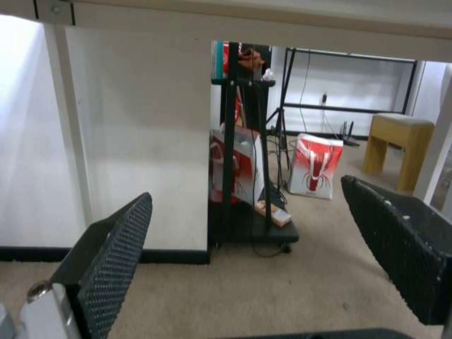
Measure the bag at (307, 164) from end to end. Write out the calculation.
Physical span ≈ 27.0 cm
Endpoints: (292, 162), (335, 169)
Span in pixels = √((335 − 292)² + (169 − 162)²) = 44 px
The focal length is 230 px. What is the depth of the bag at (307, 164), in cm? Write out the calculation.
Depth = focal length × physical span ÷ span in pixels = 230 × 27.0 ÷ 44 = 141.1 cm
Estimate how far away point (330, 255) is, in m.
1.066
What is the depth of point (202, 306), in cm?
79.2
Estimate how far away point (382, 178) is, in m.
1.962
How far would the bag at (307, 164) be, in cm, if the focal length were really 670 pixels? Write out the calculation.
Depth = focal length × physical span ÷ span in pixels = 670 × 27.0 ÷ 44 = 411.1 cm
